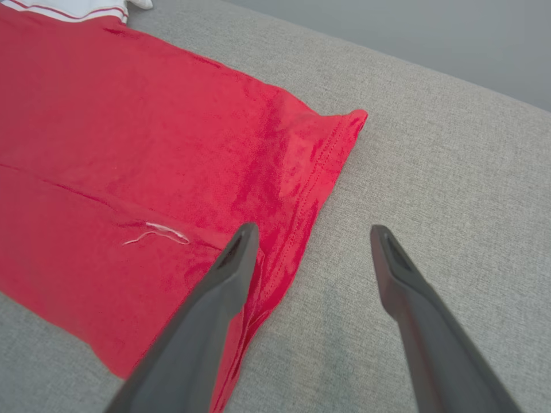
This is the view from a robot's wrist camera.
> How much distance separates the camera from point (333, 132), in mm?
Somewhere near 195 mm.
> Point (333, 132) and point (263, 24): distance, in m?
About 0.200 m.
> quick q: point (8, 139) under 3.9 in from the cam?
No
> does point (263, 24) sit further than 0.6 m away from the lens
No
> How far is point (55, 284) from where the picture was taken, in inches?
Estimated at 7.7 in.
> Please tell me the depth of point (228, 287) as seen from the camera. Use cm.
Close to 8.2 cm.
